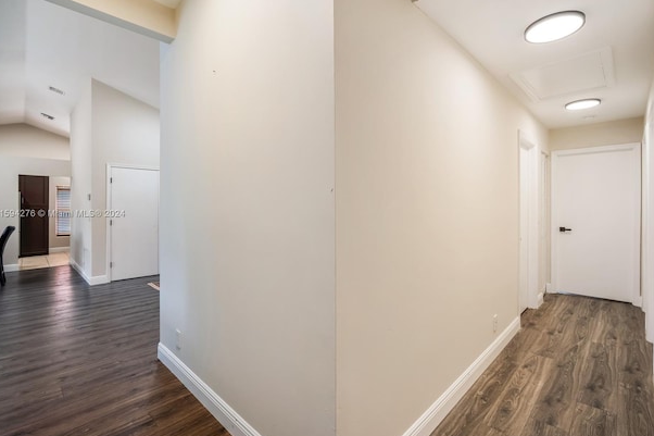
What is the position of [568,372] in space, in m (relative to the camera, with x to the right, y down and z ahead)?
(1.87, 1.19, 2.37)

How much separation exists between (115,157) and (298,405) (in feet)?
18.9

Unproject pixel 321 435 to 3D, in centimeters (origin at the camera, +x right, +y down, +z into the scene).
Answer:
(-2, 89, 128)

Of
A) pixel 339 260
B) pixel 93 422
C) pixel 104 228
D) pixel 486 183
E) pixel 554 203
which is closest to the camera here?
pixel 339 260

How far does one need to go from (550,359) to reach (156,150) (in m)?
6.63

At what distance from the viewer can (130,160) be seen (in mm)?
5663

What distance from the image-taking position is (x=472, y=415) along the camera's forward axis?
1.90m

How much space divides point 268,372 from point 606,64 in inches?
130

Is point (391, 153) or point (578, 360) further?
point (578, 360)

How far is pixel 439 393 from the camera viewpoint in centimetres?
189

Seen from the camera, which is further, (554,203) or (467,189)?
(554,203)

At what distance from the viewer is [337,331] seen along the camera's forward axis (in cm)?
122

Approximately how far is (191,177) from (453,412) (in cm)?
231

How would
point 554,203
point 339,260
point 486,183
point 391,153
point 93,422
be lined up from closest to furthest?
1. point 339,260
2. point 391,153
3. point 93,422
4. point 486,183
5. point 554,203

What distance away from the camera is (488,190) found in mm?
2502

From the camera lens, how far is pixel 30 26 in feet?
11.7

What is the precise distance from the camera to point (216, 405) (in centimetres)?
192

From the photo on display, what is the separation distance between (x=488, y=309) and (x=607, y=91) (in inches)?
98.1

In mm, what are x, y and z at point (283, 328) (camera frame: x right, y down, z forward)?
(-203, 512, 1442)

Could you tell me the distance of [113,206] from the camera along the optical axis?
5.50 meters

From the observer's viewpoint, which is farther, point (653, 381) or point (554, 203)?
point (554, 203)

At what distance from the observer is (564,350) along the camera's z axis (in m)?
2.71

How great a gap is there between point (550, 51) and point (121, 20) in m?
3.01
